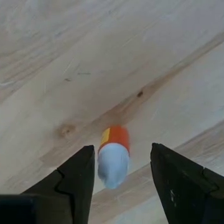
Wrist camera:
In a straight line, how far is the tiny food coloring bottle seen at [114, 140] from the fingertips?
The tiny food coloring bottle seen at [114, 140] sits 0.2 inches from the gripper's fingertips.
